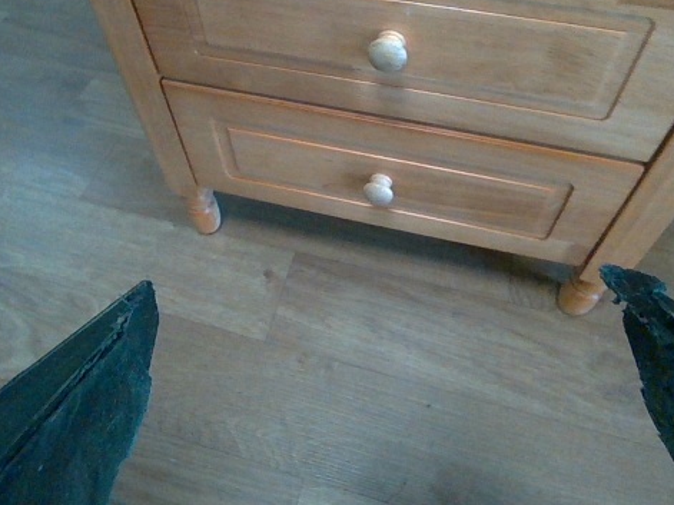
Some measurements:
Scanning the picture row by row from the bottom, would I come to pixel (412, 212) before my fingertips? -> no
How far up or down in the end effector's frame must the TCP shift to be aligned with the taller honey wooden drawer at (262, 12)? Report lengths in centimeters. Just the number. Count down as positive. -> 2.9
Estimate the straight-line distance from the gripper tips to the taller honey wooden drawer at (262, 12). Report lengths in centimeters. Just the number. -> 30.9
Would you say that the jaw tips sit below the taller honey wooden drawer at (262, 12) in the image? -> yes
